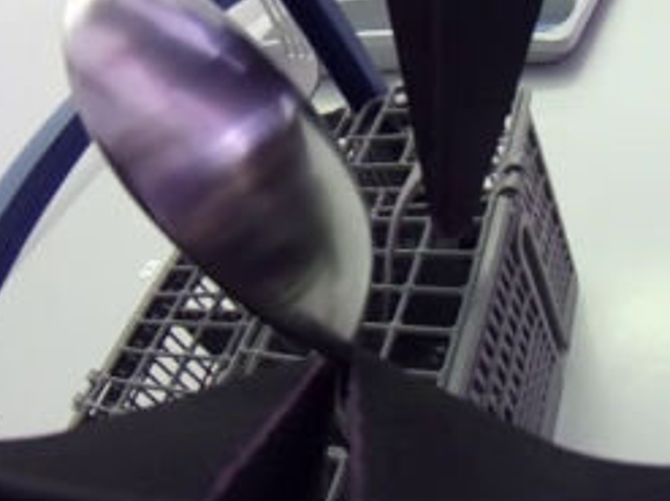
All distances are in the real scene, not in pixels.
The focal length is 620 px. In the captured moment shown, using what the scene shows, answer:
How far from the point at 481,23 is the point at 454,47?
1.2 centimetres

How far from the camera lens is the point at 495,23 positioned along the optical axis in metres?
0.137

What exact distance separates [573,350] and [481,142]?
0.173m

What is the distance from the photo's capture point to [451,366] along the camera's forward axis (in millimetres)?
167

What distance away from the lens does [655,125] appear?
1.162 feet

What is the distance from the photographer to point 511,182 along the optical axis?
0.656 feet

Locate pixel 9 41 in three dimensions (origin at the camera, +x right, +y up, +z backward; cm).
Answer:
(-40.6, 24.9, -65.3)

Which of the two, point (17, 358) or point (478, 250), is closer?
point (478, 250)

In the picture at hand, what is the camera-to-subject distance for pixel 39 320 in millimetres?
551

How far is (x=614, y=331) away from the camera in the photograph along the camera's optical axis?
27.5cm

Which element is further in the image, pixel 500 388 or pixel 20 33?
pixel 20 33

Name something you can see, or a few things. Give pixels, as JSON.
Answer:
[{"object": "spoon", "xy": [215, 142]}]

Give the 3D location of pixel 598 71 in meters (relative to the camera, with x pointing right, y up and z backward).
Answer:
(0.199, 0.134, -0.421)

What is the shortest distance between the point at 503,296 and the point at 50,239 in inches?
24.43

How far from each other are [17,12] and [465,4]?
2.364 ft

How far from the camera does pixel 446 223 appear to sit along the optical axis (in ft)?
0.482

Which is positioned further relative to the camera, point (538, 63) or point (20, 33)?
point (20, 33)

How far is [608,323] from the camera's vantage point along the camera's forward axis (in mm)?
279
